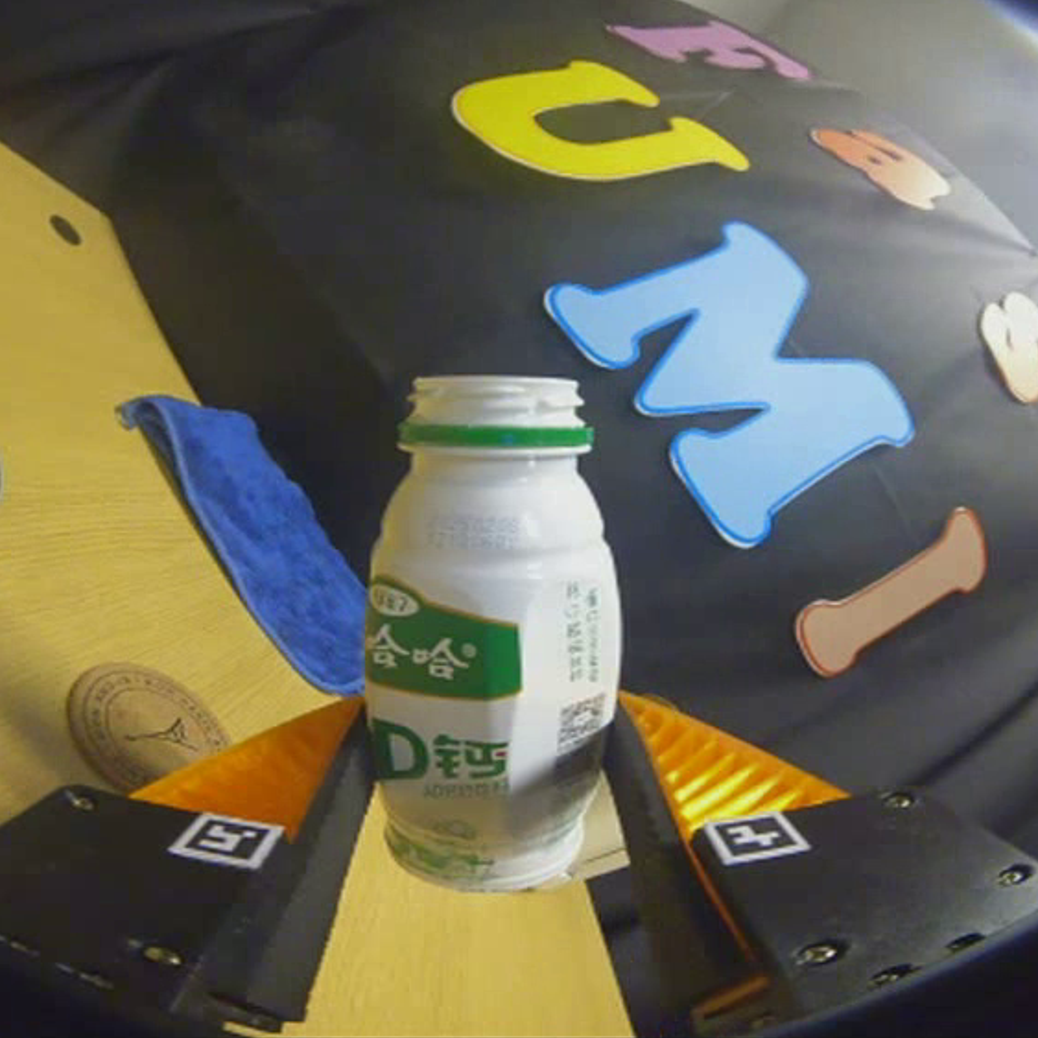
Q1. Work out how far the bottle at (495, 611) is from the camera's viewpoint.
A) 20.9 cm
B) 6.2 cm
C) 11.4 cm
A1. C

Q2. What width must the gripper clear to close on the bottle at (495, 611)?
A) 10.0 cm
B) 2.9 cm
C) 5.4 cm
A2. C

